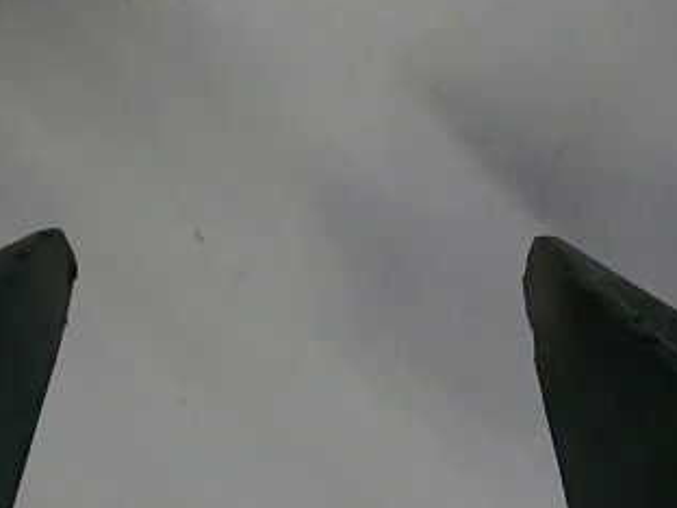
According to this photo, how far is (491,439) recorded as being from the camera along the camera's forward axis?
0.862 ft

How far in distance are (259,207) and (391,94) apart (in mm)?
56

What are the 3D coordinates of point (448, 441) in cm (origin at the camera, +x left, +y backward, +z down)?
(-3.3, -26.9, 5.6)

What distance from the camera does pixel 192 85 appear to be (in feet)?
0.772

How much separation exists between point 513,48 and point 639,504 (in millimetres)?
127

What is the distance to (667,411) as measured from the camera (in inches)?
3.53

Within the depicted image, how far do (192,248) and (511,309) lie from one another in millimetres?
98

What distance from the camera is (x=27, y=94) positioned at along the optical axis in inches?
10.13

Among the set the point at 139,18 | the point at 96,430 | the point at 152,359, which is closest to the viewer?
the point at 139,18

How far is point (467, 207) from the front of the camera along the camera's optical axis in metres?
0.226

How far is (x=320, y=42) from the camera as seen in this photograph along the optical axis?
8.52 inches

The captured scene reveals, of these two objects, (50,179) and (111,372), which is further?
(111,372)

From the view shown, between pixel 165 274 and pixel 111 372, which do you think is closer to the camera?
pixel 165 274

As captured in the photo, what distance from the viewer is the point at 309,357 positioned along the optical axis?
271mm

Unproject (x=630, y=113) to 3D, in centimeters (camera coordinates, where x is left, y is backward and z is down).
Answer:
(-6.9, -19.9, -3.3)

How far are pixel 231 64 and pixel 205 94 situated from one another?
0.043 feet

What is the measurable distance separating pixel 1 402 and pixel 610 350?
0.083 meters

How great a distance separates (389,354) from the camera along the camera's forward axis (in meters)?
0.260

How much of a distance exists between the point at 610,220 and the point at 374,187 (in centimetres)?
6.2

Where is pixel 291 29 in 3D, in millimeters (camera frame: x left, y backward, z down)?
(12, -217, -58)

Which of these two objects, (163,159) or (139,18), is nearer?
(139,18)

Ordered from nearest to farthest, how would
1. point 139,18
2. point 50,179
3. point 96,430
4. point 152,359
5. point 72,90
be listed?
point 139,18 < point 72,90 < point 50,179 < point 152,359 < point 96,430

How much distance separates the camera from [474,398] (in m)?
0.257
